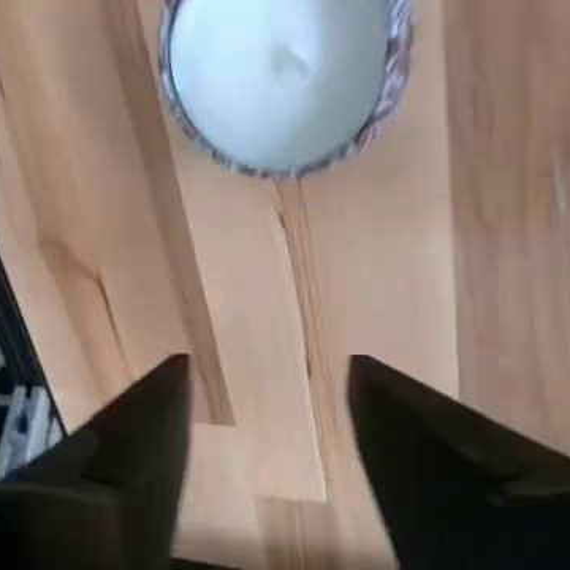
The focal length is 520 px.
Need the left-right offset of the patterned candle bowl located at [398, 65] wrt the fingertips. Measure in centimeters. Maybe 2.9cm right.
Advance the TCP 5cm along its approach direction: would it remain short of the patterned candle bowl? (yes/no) no
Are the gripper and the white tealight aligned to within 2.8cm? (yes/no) no
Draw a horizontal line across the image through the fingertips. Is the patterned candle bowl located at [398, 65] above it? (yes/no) Yes.
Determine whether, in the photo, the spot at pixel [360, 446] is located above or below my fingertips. The spot at pixel [360, 446] appears below the fingertips in the photo.
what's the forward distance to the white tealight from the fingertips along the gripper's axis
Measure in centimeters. Close to 3.9cm.
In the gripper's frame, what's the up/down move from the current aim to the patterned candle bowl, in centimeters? A correction of 6.2cm up.
